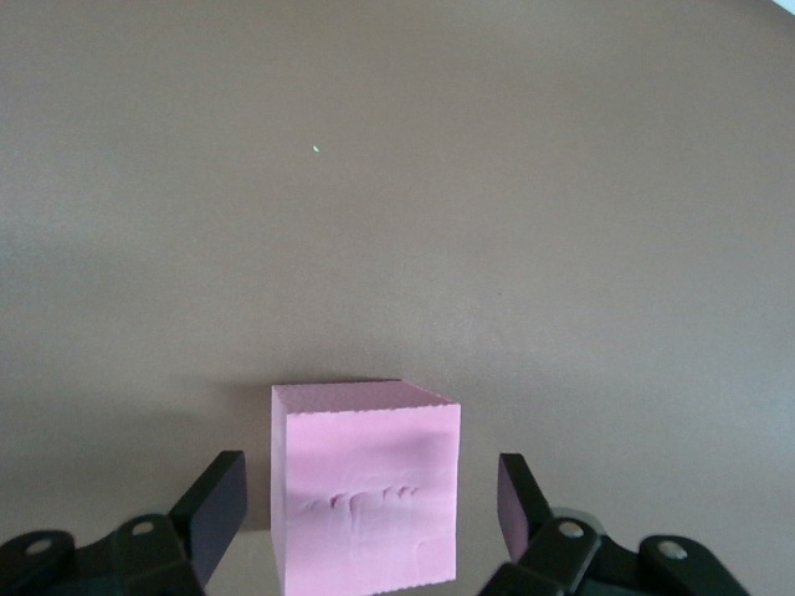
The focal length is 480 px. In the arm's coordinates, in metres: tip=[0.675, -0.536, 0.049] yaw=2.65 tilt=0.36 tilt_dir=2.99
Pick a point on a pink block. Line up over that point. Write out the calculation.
Pink block: at (365, 484)
Going straight down, the gripper lands at: (371, 485)
Error right in the picture ≈ -0.004 m
Error up in the picture ≈ 0.003 m
Picture right, in the arm's axes = (cos(yaw), sin(yaw)) = (cos(2.65), sin(2.65)) = (-0.882, 0.472)
Picture up, in the arm's axes = (-sin(yaw), cos(yaw)) = (-0.472, -0.882)
Move = error right * picture right + error up * picture up = -0.004 * (-0.882, 0.472) + 0.003 * (-0.472, -0.882) = (0.002, -0.005) m
Goal = tip + move = (0.675, -0.536) + (0.002, -0.005) = (0.677, -0.541) m
Distance to move = sqrt(0.002^2 + (-0.005)^2) = 0.005 m
Lined up before moving (within 0.02 m)? 0.005 < 0.02, so yes
